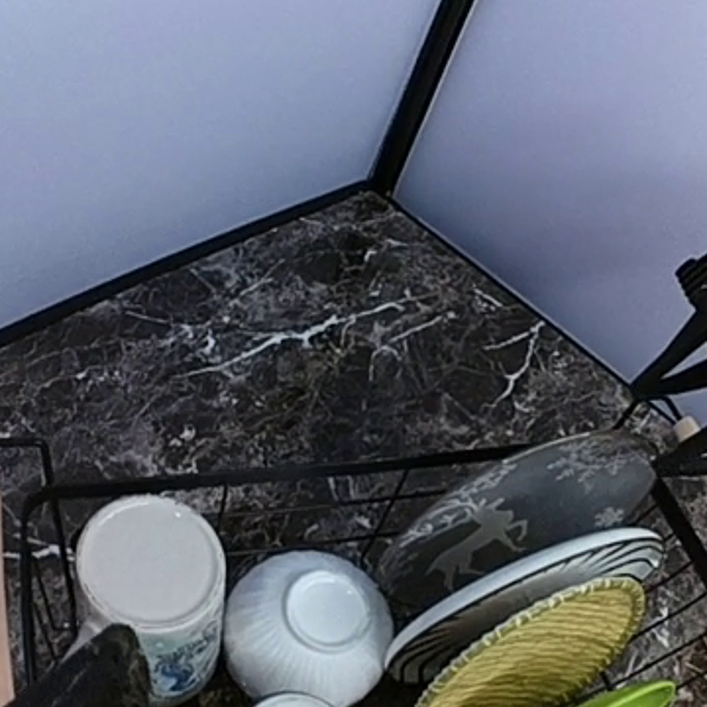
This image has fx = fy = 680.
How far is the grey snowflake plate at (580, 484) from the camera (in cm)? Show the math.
Actual size ≈ 20.0 cm
Opposite edges: (378, 570), (653, 454)
Apparent size = √((653 − 378)² + (570 − 454)²) = 298 px
Depth = focal length × actual size ÷ apparent size = 680 × 20.0 ÷ 298 = 45.6 cm
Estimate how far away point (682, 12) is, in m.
0.658
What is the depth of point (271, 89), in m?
0.667
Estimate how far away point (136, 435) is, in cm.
51.7
